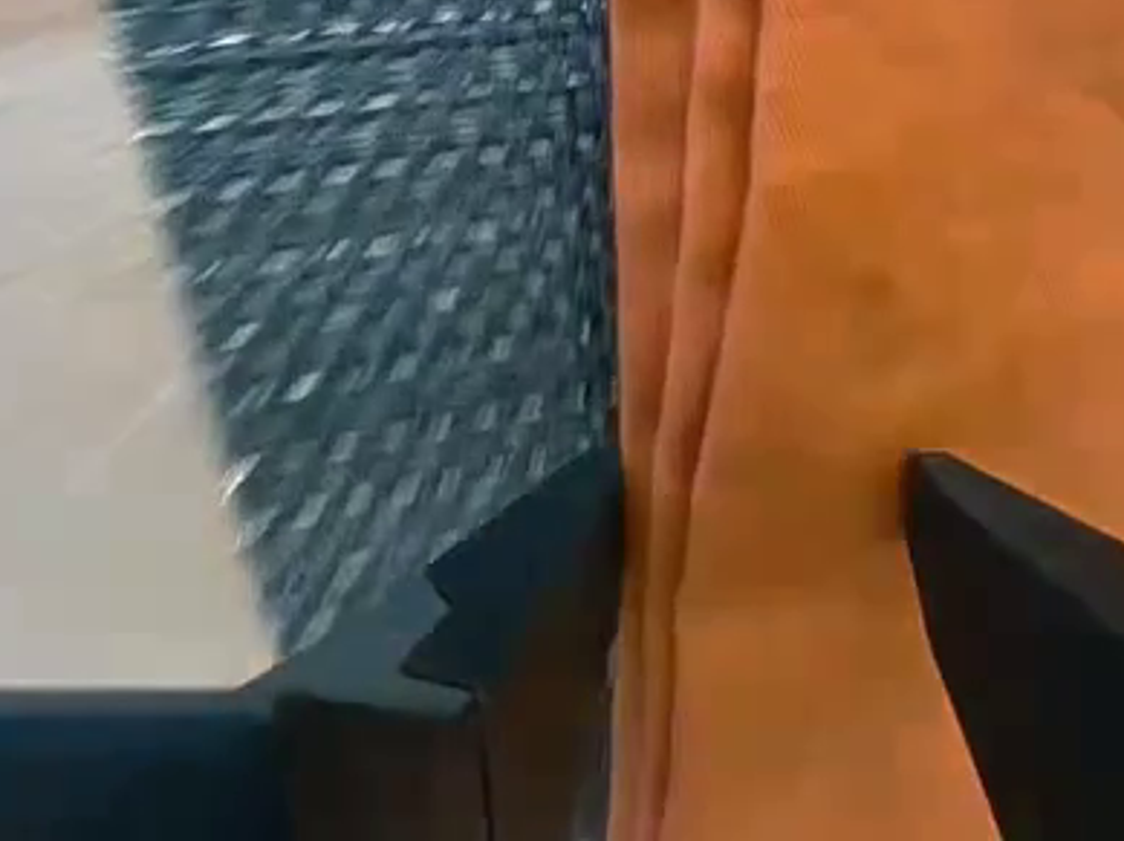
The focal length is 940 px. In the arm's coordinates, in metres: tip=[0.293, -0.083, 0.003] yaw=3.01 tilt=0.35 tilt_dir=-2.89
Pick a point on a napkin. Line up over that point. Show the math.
Napkin: pixel (778, 466)
Spot straight below the gripper: (757, 492)
Offset right in the picture ≈ -0.001 m
Offset up in the picture ≈ 0.005 m
Picture right, in the arm's axes = (cos(yaw), sin(yaw)) = (cos(3.01), sin(3.01)) = (-0.991, 0.131)
Picture up, in the arm's axes = (-sin(yaw), cos(yaw)) = (-0.131, -0.991)
Move = offset right · picture right + offset up · picture up = -0.001 · (-0.991, 0.131) + 0.005 · (-0.131, -0.991) = (0.000, -0.005) m
Goal = tip + move = (0.293, -0.083) + (0.000, -0.005) = (0.293, -0.088) m
Distance to move = √(0.000² + (-0.005)²) = 0.005 m
Already lined up (within 0.02 m)? 0.005 < 0.02, so yes
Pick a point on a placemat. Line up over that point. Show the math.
Placemat: pixel (377, 145)
Spot straight below the gripper: (757, 492)
Offset right in the picture ≈ -0.040 m
Offset up in the picture ≈ 0.040 m
Picture right, in the arm's axes = (cos(yaw), sin(yaw)) = (cos(3.01), sin(3.01)) = (-0.991, 0.131)
Picture up, in the arm's axes = (-sin(yaw), cos(yaw)) = (-0.131, -0.991)
Move = offset right · picture right + offset up · picture up = -0.040 · (-0.991, 0.131) + 0.040 · (-0.131, -0.991) = (0.034, -0.045) m
Goal = tip + move = (0.293, -0.083) + (0.034, -0.045) = (0.327, -0.128) m
Distance to move = √(0.034² + (-0.045)²) = 0.056 m
Already lined up (within 0.02 m)? 0.056 ≥ 0.02, so no
